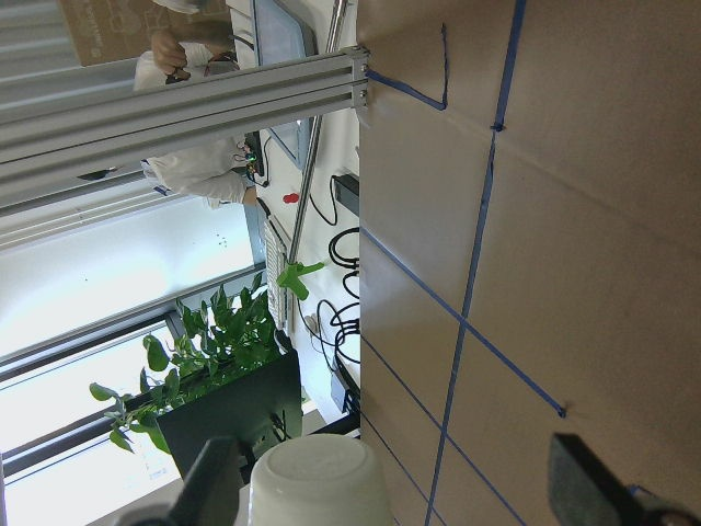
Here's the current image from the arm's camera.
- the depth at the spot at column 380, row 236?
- Its depth is about 73.2 cm.
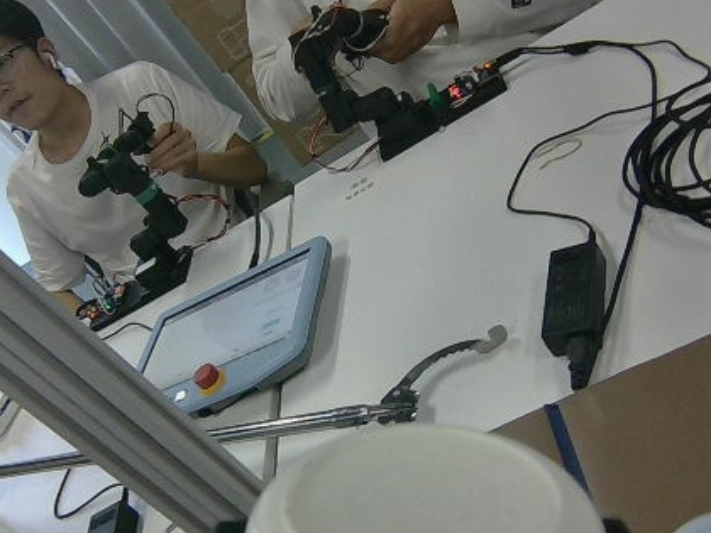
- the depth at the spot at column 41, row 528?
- Its depth is about 94.4 cm.
